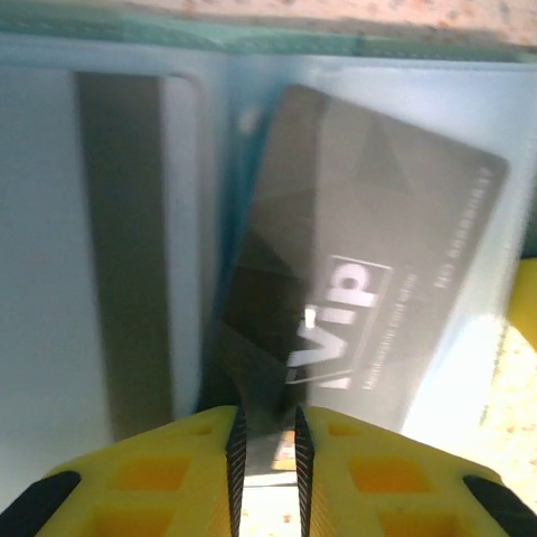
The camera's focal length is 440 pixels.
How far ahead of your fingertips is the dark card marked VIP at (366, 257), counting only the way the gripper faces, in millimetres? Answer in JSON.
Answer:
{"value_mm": 13}
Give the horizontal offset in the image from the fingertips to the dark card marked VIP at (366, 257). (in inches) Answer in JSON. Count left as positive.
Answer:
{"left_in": -0.7}
